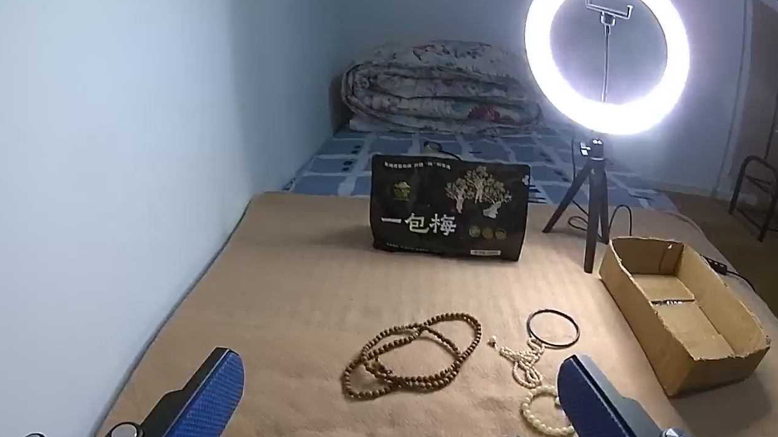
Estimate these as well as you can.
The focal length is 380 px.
**What's the z-distance of the tripod from the camera?**
About 20.9 inches.

**check: width of the black printed bag < 2.9 inches?**
No.

**the bed cover at (337, 169) or the black printed bag nearer to camera**
The black printed bag.

**The black printed bag length?**
About 9.1 inches.

